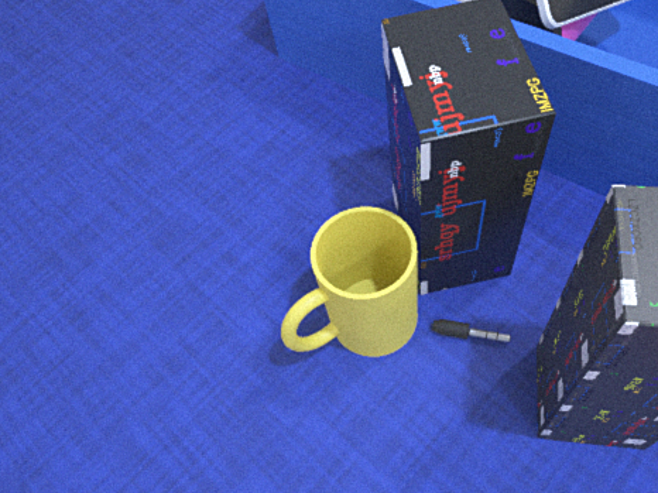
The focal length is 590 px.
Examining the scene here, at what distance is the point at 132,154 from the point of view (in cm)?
56.4

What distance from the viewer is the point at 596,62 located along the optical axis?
38.7 centimetres

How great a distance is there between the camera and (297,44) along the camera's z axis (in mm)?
571

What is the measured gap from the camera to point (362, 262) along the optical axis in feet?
1.43

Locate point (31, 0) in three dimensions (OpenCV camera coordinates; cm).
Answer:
(-33.7, -27.9, 70.6)

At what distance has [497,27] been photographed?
1.098ft

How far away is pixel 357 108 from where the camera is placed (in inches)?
21.95

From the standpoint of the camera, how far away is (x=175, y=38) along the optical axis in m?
0.64

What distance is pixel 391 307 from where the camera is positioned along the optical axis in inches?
14.41

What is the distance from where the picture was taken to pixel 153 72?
0.62 m
